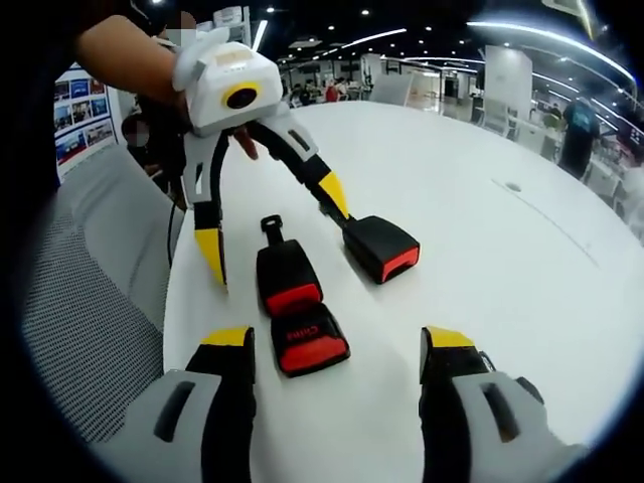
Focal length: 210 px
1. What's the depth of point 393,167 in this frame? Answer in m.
Maybe 0.40 metres.
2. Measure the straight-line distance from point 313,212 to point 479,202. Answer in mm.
About 272 millimetres, straight-line.
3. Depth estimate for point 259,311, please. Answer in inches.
Point 259,311 sits about 7 inches away.
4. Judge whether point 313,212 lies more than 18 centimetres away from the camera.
Yes
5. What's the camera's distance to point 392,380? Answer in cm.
It's 12 centimetres away.
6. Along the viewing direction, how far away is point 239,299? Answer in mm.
194 millimetres.
